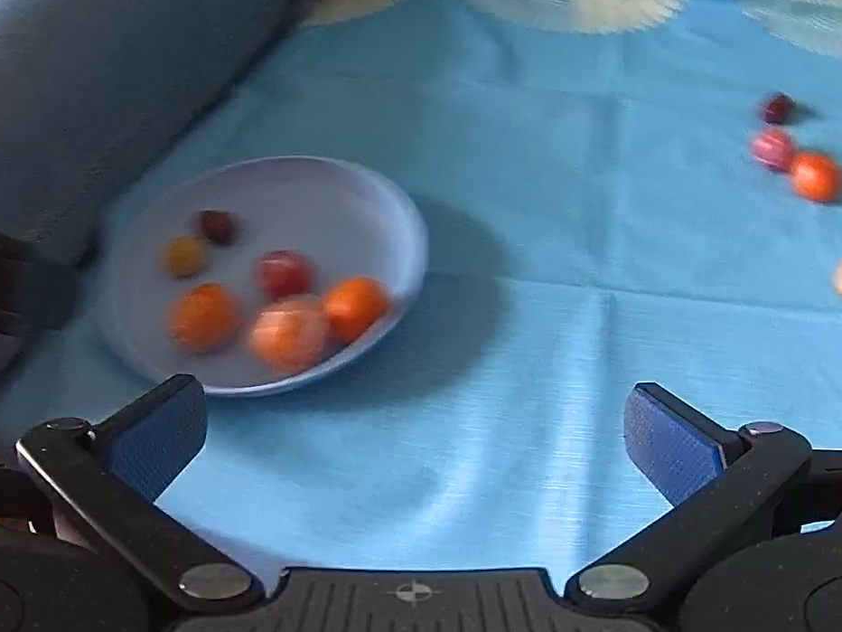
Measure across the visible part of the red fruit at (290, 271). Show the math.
Actual span ≈ 3.5 cm
Edge pixels: (256, 278), (313, 267)
Span in the image = √((313 - 256)² + (278 - 267)²) = 58 px
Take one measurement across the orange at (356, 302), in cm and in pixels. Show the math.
Actual span ≈ 3.6 cm
Edge pixels: (330, 326), (379, 282)
Span in the image = √((379 - 330)² + (326 - 282)²) = 66 px
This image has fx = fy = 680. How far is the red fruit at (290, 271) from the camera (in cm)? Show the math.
Depth = focal length × actual span / span in the image = 680 × 3.5 / 58 = 41.0 cm
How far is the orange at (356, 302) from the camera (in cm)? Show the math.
Depth = focal length × actual span / span in the image = 680 × 3.6 / 66 = 37.1 cm
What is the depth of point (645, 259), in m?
0.411
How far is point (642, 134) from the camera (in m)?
0.505
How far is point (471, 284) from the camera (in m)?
0.410
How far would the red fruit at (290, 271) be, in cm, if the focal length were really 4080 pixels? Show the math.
Depth = focal length × actual span / span in the image = 4080 × 3.5 / 58 = 246.2 cm
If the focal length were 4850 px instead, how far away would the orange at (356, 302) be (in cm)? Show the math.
Depth = focal length × actual span / span in the image = 4850 × 3.6 / 66 = 264.5 cm
